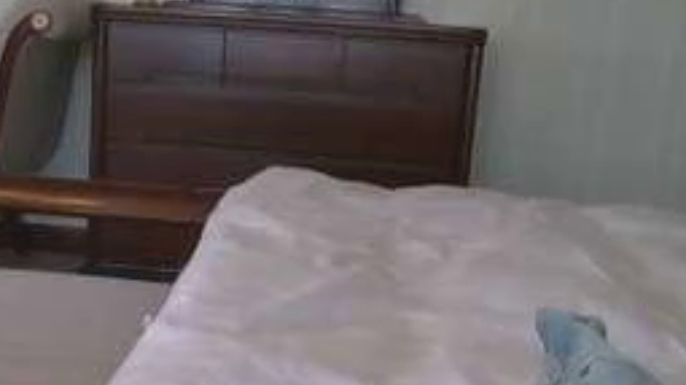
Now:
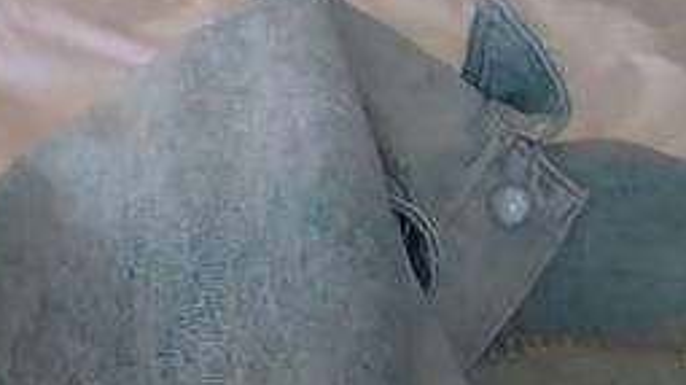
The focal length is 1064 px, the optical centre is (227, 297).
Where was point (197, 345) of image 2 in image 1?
out of view
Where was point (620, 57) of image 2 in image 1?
out of view
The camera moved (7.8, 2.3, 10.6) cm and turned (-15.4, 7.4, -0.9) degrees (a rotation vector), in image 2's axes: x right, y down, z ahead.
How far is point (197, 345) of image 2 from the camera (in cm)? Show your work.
In image 1: out of view, so can't triangulate
Depth ≈ 26.4 cm
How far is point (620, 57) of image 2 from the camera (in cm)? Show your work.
In image 1: out of view, so can't triangulate
Depth ≈ 76.5 cm
